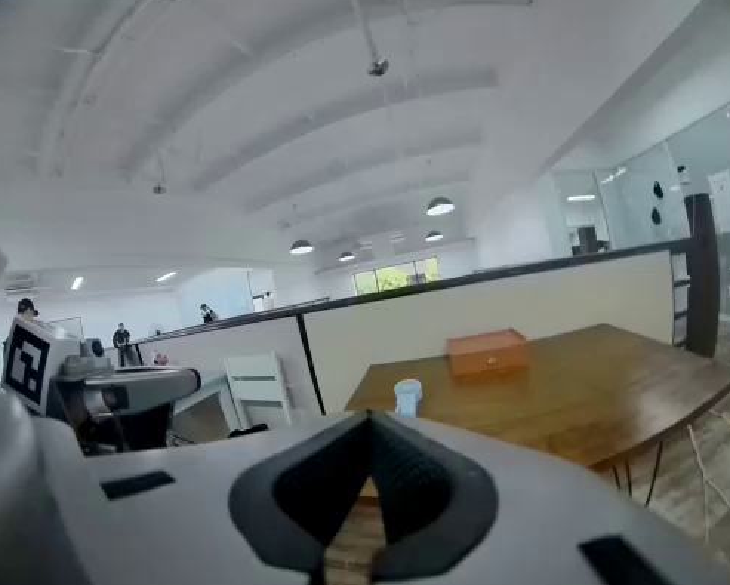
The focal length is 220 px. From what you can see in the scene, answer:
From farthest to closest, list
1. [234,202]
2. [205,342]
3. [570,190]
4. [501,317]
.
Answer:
[234,202] > [570,190] > [205,342] > [501,317]

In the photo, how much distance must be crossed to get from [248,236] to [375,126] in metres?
3.79

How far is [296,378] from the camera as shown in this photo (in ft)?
3.20

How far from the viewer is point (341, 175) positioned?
13.663 ft

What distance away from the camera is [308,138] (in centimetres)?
310.6

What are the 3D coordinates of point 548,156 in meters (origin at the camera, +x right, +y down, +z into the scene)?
(2.153, -1.643, 1.949)

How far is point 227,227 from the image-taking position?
4.58 metres

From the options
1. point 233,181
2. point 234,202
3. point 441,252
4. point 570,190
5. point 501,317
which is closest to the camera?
point 501,317

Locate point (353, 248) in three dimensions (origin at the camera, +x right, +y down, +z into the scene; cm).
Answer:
(-36.4, -135.5, 674.0)

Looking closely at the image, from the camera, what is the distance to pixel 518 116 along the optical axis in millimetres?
2150

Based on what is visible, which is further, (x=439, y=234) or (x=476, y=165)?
(x=439, y=234)

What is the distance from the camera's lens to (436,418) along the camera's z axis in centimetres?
44.1

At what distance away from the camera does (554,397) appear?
14.62 inches

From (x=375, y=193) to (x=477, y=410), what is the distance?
5.18m

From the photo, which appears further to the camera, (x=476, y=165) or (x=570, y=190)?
(x=476, y=165)

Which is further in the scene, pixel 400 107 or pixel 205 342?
pixel 400 107

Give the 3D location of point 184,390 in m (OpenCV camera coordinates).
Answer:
(-0.154, 0.081, 0.151)

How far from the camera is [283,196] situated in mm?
4412

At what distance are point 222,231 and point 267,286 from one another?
1.88 m

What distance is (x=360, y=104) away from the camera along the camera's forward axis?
8.779ft

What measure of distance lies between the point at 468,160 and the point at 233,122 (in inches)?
171.52

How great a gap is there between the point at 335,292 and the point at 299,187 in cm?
321.0

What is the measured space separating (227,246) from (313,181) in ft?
7.90
